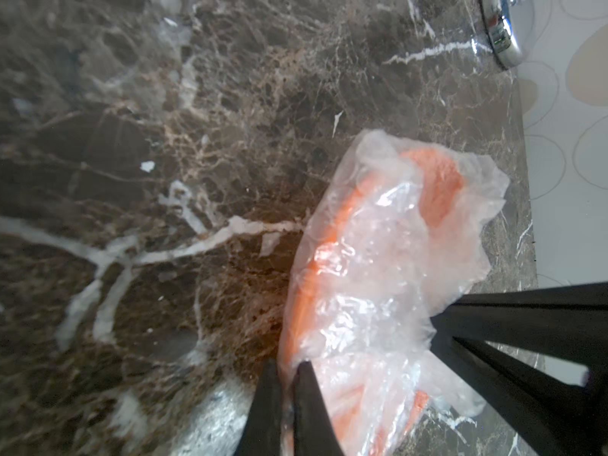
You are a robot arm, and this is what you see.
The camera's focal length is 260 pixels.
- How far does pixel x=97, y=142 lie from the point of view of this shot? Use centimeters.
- Roughly 7.5 cm from the viewpoint.
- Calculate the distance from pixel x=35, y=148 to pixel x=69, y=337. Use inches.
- Estimated: 2.0 in.
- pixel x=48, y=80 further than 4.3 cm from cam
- yes
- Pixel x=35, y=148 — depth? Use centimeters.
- Depth: 6.6 cm.
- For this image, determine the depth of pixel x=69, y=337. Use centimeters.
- Maybe 6.9 cm.
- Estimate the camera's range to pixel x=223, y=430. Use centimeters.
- It's roughly 9.8 cm from the lens.
